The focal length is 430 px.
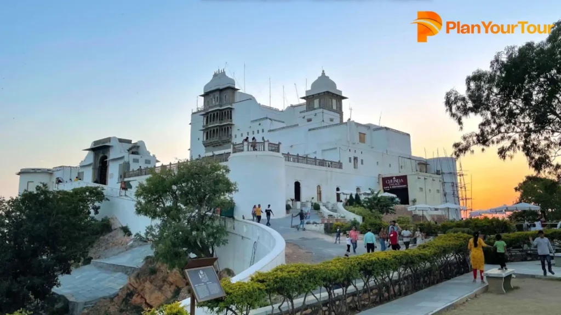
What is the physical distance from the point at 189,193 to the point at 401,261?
12.5m

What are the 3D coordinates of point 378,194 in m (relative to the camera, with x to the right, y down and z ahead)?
(7.87, 2.98, 34.88)

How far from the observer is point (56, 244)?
77.6ft

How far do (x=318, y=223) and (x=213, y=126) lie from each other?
33.3 m

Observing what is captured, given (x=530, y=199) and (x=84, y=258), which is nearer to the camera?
(x=84, y=258)

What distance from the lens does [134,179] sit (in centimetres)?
4275

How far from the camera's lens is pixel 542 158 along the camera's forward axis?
55.4 ft

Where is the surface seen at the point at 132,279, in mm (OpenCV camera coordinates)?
(-8098, 6661, 23688)

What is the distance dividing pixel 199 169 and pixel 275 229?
6.24m

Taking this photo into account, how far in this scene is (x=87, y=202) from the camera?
122ft

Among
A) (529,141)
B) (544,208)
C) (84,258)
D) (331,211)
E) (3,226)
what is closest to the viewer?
(529,141)

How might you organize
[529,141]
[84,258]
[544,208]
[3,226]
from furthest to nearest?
[544,208], [84,258], [3,226], [529,141]

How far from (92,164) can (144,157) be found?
817 centimetres

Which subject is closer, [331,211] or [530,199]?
[331,211]

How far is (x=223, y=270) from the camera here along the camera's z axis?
807 inches

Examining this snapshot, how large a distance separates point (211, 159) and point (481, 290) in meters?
15.5

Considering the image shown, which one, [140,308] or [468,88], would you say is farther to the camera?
[140,308]

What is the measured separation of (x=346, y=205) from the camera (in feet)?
110

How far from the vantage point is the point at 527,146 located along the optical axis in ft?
55.8

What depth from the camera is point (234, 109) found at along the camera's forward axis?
2132 inches

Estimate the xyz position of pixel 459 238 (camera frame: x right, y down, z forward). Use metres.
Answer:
(5.68, 2.56, 13.73)

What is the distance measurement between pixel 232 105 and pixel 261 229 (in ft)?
124

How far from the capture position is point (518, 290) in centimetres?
1120
